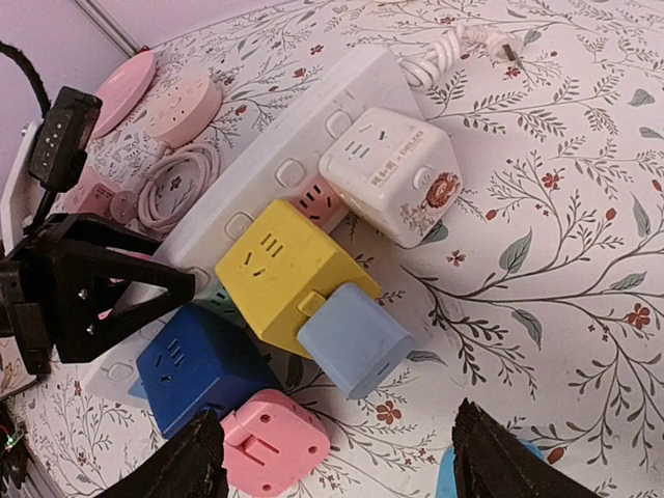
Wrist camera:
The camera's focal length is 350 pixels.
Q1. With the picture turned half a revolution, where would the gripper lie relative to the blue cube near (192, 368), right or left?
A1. Left

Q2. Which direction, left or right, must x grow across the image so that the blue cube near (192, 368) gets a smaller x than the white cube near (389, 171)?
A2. Right

